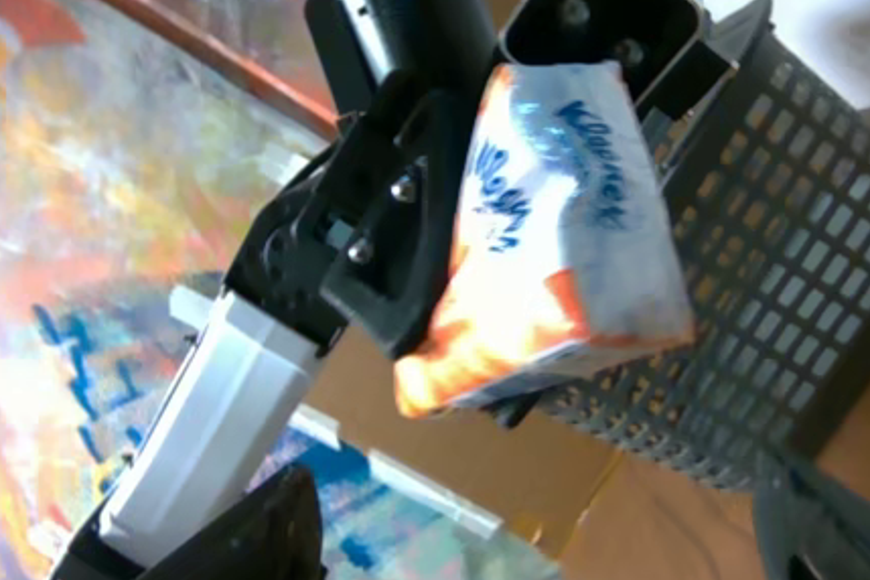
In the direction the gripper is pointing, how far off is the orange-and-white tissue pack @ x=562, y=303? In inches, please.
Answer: 0.6 in
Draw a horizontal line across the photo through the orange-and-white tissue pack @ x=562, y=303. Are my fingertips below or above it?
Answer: below
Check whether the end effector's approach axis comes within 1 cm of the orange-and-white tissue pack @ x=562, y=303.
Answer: nope
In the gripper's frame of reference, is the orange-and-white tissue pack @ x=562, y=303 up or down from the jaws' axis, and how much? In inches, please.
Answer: up: 1.0 in
